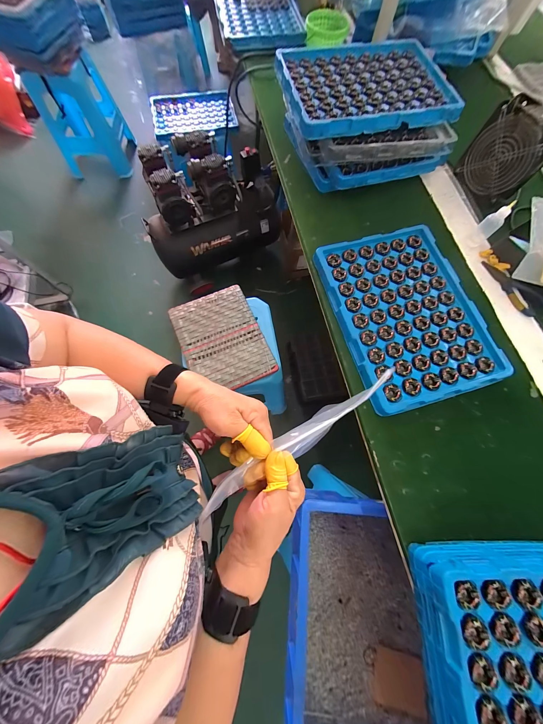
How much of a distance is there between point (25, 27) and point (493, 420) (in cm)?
216.7

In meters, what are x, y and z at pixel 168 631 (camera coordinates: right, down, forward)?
(-0.068, 0.178, 0.159)

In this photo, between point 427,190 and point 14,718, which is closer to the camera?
point 14,718

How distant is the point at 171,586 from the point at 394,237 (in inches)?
26.75

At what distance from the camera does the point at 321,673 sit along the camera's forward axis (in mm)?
496

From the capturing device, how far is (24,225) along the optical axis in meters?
1.488

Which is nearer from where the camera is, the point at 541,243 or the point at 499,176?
the point at 541,243

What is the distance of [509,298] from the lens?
520 millimetres

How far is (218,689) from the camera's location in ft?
0.690

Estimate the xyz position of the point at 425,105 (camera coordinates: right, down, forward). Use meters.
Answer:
(0.352, -0.587, 0.550)

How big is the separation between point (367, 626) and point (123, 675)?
63.3cm

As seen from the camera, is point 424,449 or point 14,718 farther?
point 424,449

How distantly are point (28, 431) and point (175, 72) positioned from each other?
2.358 meters

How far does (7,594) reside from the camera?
116 mm

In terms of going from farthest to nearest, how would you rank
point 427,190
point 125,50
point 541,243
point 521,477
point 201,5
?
point 201,5 > point 125,50 > point 427,190 > point 541,243 > point 521,477

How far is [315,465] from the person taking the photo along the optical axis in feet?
3.558

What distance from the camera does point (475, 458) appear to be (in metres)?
0.427

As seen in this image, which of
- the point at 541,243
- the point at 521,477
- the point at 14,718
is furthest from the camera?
the point at 541,243

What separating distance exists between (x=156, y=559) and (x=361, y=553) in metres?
0.581

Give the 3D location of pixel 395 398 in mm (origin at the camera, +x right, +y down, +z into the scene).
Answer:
(226, 67, 439)

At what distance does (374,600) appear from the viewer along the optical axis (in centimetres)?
54.6

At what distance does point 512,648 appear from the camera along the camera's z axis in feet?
0.969

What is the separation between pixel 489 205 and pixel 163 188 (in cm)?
100.9
